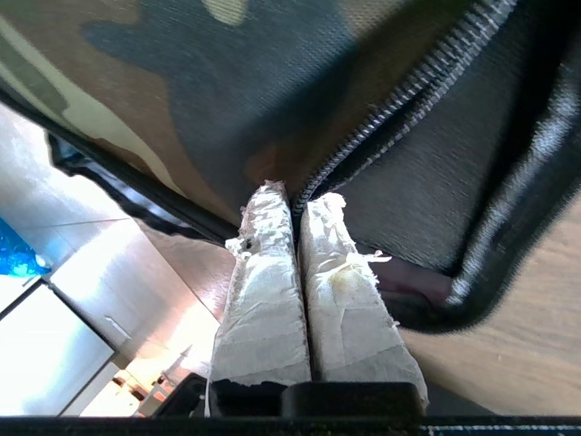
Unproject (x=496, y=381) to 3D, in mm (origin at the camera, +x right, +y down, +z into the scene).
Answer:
(230, 184, 455)

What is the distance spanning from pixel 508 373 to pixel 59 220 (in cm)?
109.3

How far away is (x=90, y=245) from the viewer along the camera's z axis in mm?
1015

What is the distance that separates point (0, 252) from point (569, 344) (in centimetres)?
179.7

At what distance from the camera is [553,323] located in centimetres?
35.5

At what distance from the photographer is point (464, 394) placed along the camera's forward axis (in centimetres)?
51.0

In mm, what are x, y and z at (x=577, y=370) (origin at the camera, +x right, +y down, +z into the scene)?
(263, 140, 378)

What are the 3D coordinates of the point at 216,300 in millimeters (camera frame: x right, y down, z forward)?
(-148, 163, 761)

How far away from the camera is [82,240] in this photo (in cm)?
103.8

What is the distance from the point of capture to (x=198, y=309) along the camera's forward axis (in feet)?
2.839

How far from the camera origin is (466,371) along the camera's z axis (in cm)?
47.2

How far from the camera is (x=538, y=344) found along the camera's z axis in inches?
15.01

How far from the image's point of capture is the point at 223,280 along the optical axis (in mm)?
681

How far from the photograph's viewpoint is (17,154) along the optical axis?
0.882 metres

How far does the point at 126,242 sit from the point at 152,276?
0.105 meters
